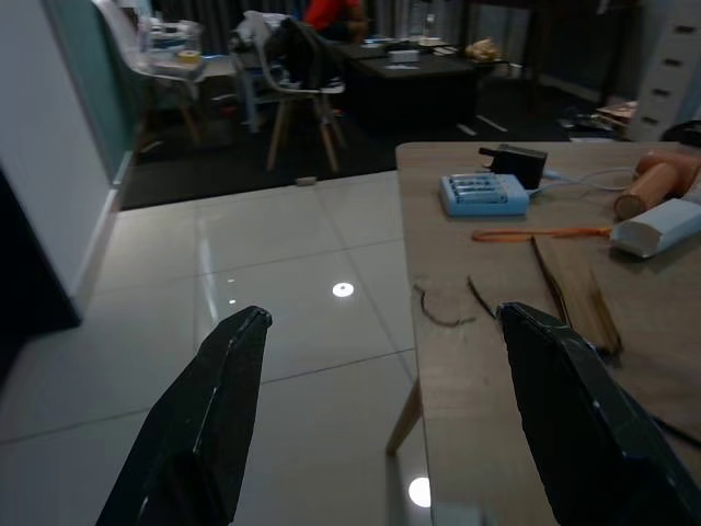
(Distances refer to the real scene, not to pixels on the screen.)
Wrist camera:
<question>Calculate the distance from the spot at pixel 216,439 to the spot at pixel 13,187.</question>
<answer>It comes to 1448 millimeters.</answer>
<question>Depth of the spot at pixel 457,306 from the viewer?</question>
<answer>It's about 347 millimeters away.</answer>
<question>Estimate the real-world distance between the spot at pixel 644,265 and the spot at pixel 457,306.</question>
<answer>Straight line: 183 millimeters.</answer>
<question>What depth would a depth sensor at the camera report for the spot at pixel 216,439?</question>
<answer>It's roughly 72 millimeters from the lens.</answer>
<question>How far away does the spot at pixel 529,263 sit from the point where this was shot?</question>
<answer>Depth: 396 millimeters.</answer>
